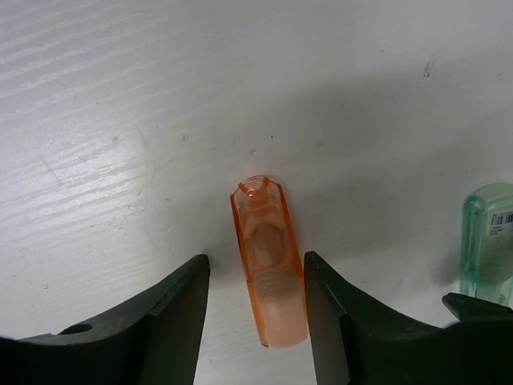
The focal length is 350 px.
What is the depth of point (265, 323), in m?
0.155
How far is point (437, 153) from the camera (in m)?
0.146
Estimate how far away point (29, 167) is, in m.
0.121
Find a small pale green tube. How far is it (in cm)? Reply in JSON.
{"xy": [499, 208], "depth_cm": 15.0}
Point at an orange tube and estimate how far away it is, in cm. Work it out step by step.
Location: (263, 225)
Edges: (243, 267), (299, 255)
Size in the image = √((299 - 243)² + (267 - 255)²) = 57 px
Real size ≈ 2.4 cm
Distance from the camera = focal length · real size / size in the image = 350 · 2.4 / 57 = 14.7 cm
